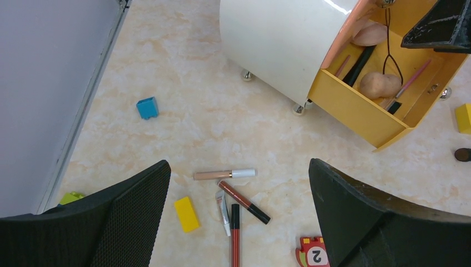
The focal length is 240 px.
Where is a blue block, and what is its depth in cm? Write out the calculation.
Location: (148, 108)
Edges: (144, 99), (150, 117)
Size in pixels = √((150 - 144)² + (117 - 99)²) = 19 px
True size ≈ 3.6 cm
Depth = focal length × true size / size in pixels = 240 × 3.6 / 19 = 45.5 cm
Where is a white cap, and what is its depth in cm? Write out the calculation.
Location: (247, 172)
Edges: (231, 174), (255, 172)
Size in pixels = √((255 - 231)² + (174 - 172)²) = 24 px
True size ≈ 4.0 cm
Depth = focal length × true size / size in pixels = 240 × 4.0 / 24 = 40.0 cm
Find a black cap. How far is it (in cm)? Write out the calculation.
Location: (234, 212)
Edges: (235, 203), (235, 228)
Size in pixels = 228 - 203 = 25 px
True size ≈ 3.8 cm
Depth = focal length × true size / size in pixels = 240 × 3.8 / 25 = 36.5 cm
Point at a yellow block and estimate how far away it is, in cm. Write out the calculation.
Location: (184, 207)
Edges: (180, 199), (192, 230)
Size in pixels = √((192 - 180)² + (230 - 199)²) = 33 px
True size ≈ 5.1 cm
Depth = focal length × true size / size in pixels = 240 × 5.1 / 33 = 37.1 cm
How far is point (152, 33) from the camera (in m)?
0.550
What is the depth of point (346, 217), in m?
0.097
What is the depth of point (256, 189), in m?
0.407
